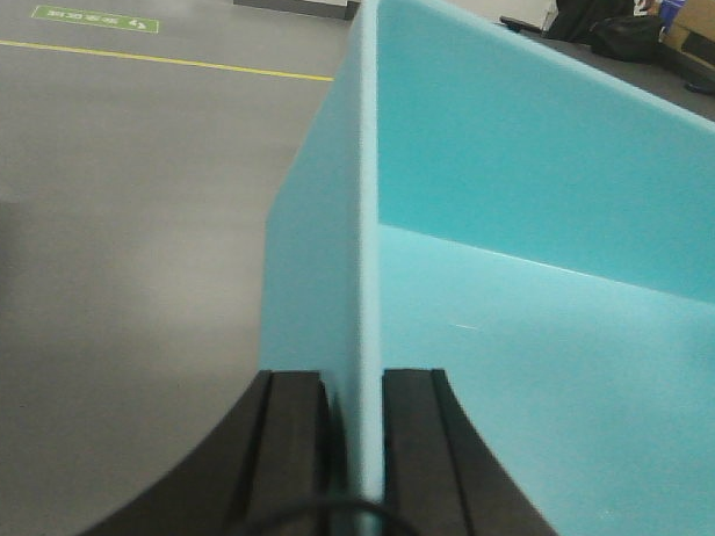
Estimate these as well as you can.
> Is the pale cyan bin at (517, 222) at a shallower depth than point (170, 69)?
yes
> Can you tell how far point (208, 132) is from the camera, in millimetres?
Roughly 2378 mm.
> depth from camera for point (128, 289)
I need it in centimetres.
156.3 cm or so.
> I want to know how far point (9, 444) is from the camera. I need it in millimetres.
The depth is 1166 mm.
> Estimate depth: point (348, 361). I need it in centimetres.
Around 12.2 cm.
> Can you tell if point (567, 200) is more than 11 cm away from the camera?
yes
